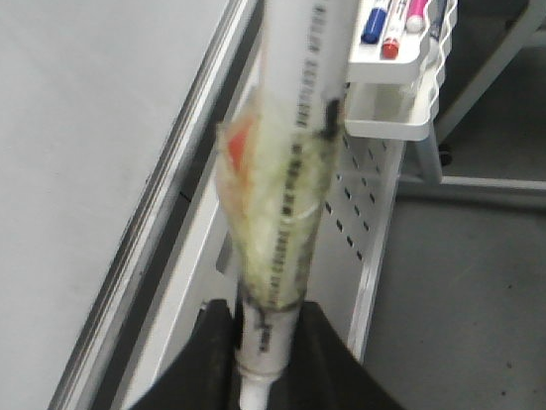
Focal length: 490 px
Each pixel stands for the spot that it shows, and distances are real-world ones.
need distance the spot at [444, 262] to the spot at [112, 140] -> Around 93.5 cm.
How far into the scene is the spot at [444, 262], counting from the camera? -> Around 103.0 cm.
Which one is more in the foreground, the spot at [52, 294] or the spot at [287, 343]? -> The spot at [287, 343].
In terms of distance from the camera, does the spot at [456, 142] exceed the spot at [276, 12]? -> Yep.
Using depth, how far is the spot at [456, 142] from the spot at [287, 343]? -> Around 109.9 cm.
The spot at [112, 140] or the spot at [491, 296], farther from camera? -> The spot at [491, 296].
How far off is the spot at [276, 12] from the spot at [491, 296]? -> Around 101.0 cm.
